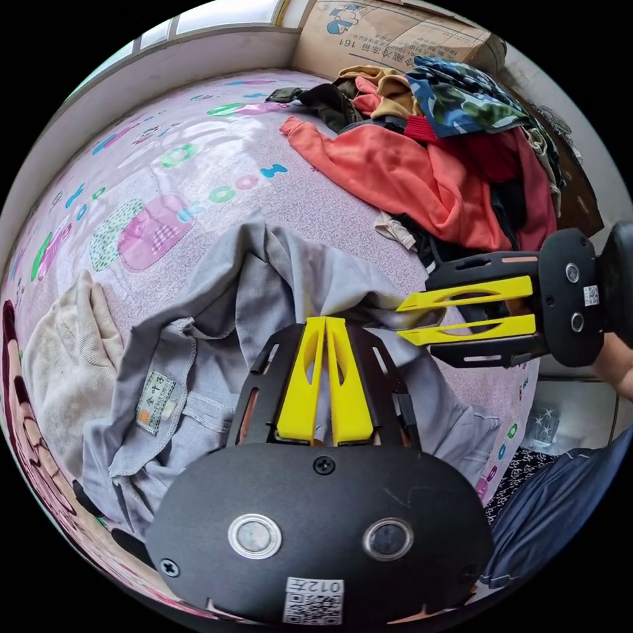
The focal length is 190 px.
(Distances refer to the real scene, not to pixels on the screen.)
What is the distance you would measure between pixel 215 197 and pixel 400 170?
1.045 feet

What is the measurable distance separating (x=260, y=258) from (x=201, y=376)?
145 millimetres

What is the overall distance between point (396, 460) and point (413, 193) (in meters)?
0.37

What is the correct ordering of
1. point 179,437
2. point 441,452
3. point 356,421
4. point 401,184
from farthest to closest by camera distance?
point 401,184 > point 441,452 > point 179,437 > point 356,421

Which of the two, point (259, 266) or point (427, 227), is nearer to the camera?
point (259, 266)

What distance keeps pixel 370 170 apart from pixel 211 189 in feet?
0.91

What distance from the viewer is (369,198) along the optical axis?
11.61 inches

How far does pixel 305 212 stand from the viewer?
0.27m

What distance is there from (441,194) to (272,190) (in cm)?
29.5

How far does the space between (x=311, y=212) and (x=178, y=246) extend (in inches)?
8.10

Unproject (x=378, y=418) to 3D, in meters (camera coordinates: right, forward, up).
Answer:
(0.024, 0.064, -0.039)

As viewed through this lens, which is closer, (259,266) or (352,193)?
(259,266)

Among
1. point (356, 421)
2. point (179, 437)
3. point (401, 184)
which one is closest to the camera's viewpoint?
point (356, 421)

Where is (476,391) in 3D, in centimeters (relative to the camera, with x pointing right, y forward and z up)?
(31.3, 26.9, -14.3)

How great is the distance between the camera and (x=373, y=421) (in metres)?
0.06

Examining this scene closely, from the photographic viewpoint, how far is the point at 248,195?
0.26 m

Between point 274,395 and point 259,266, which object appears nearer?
point 274,395

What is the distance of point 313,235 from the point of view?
265mm

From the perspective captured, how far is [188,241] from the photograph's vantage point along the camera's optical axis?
8.70 inches

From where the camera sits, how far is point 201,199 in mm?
241

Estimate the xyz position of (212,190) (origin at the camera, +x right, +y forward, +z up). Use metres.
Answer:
(-0.174, 0.249, 0.211)

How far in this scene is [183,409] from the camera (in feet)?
0.51

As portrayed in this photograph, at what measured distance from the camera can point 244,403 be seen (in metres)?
0.07
